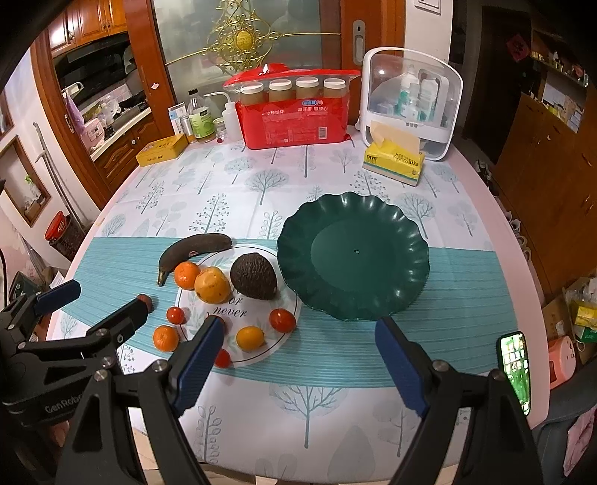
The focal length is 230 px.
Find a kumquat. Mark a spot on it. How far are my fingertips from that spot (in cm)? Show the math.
Where the fingertips would meet: pixel (301, 319), depth: about 12.9 cm
Kumquat: pixel (250, 337), depth: about 26.6 cm
Ahead = object depth - fingertip depth = 26.6 - 12.9 = 13.7 cm
Right of the fingertips: about -6.2 cm
Down from the fingertips: about 6.4 cm
Total distance = sqrt(ahead^2 + right^2 + down^2) = sqrt(13.7^2 + (-6.2)^2 + 6.4^2) = 16.3 cm
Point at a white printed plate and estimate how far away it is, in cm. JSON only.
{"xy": [257, 357], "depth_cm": 27.6}
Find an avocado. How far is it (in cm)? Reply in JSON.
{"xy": [253, 276], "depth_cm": 29.3}
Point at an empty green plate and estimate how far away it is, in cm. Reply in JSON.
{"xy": [352, 256], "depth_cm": 35.0}
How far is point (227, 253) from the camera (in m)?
0.38
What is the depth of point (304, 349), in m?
0.28
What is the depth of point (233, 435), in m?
0.21
